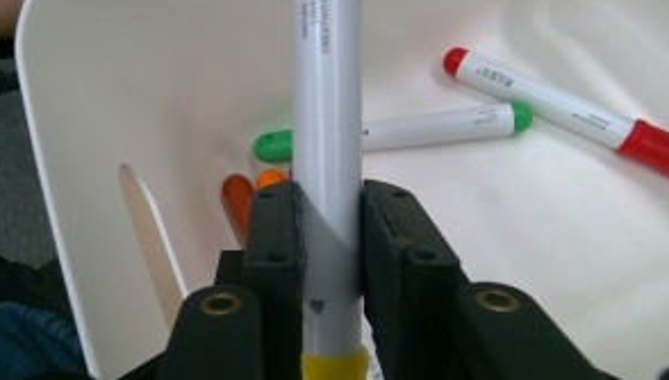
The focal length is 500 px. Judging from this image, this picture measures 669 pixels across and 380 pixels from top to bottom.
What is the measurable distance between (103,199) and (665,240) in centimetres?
22.8

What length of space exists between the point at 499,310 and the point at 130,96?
0.490ft

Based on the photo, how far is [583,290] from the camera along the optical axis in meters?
0.22

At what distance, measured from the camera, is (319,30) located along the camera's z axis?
0.334 feet

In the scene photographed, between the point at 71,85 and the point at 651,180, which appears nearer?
the point at 71,85

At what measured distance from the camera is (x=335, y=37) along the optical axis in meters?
0.10

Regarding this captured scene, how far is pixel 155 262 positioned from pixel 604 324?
0.609ft

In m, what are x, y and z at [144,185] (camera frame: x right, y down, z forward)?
(-0.067, -0.002, 0.168)

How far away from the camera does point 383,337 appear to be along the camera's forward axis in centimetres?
8.6

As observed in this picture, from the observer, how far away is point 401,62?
25.5cm

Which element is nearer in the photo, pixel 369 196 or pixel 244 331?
pixel 244 331

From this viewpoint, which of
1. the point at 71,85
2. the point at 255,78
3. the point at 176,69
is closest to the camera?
the point at 71,85

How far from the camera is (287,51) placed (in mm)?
213

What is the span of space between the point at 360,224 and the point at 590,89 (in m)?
0.20

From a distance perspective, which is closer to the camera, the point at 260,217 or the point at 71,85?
the point at 260,217

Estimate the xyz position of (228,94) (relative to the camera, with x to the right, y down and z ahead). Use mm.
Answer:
(-48, -43, 219)

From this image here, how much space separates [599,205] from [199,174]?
183 millimetres

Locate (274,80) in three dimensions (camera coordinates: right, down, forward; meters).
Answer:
(-0.028, -0.050, 0.226)

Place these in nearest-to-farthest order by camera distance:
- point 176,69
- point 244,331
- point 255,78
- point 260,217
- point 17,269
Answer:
point 244,331
point 260,217
point 176,69
point 255,78
point 17,269

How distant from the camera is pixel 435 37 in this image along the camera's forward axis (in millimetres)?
255

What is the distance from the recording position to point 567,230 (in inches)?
9.13

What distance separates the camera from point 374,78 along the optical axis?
0.835 feet

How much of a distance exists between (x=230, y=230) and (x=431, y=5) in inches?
5.59
